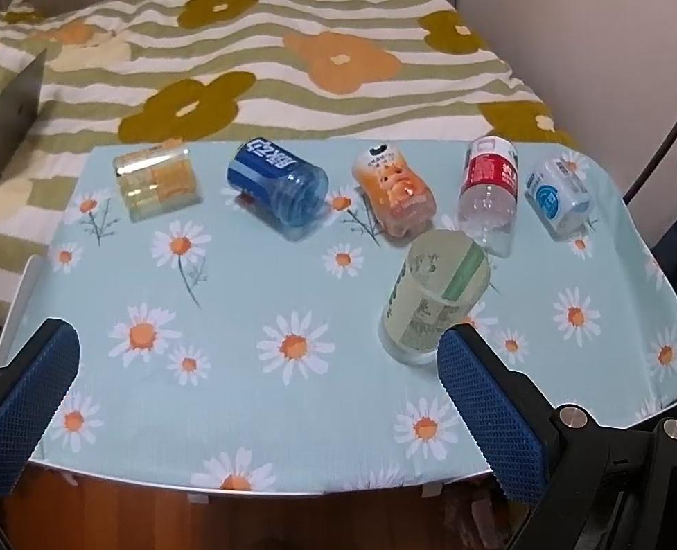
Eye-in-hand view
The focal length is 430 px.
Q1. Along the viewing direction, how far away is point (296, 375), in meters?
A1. 0.347 meters

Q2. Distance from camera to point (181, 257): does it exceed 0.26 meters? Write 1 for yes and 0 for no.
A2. 1

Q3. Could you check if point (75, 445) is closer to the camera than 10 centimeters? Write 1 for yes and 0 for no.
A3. 0

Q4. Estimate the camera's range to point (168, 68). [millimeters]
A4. 904 millimeters

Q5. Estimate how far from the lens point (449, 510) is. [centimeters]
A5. 93.2 centimeters

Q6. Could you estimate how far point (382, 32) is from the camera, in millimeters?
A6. 1051 millimeters

